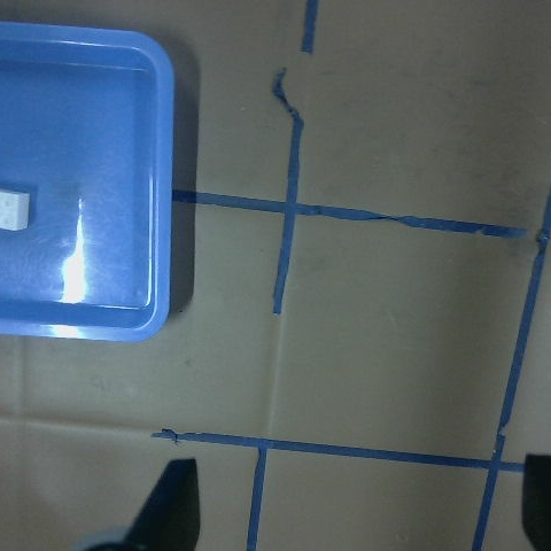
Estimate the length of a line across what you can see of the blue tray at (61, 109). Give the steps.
Real span ≈ 26.4 cm
Edges: (55, 335), (61, 27)
Apparent span = √((61 - 55)² + (335 - 27)²) = 308 px
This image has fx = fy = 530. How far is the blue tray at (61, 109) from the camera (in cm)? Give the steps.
Distance from the camera = focal length × real span / apparent span = 530 × 26.4 / 308 = 45.4 cm
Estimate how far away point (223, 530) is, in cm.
56.5
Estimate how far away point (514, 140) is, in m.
0.478
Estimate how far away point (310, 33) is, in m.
0.458
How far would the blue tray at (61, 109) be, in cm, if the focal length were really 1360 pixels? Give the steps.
Distance from the camera = focal length × real span / apparent span = 1360 × 26.4 / 308 = 116.6 cm
